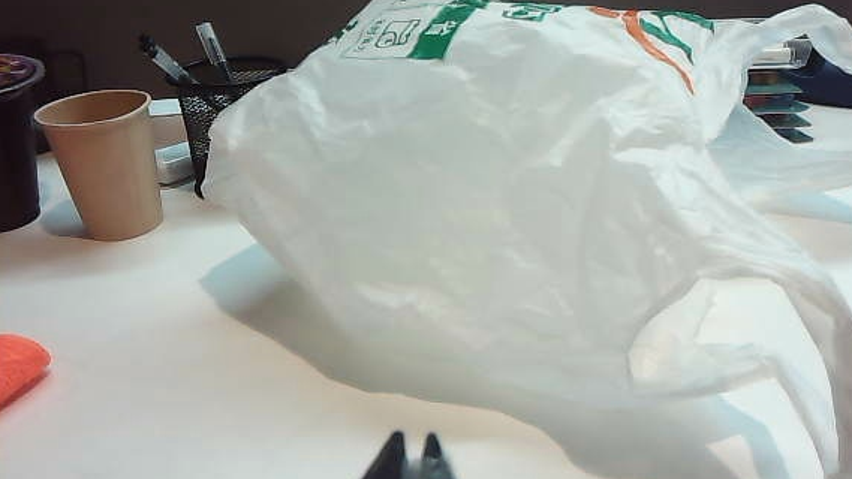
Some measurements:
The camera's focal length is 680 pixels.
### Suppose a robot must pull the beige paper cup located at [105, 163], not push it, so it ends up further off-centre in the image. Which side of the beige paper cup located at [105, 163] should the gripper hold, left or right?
left

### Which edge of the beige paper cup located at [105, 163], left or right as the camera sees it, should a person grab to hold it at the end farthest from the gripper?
left

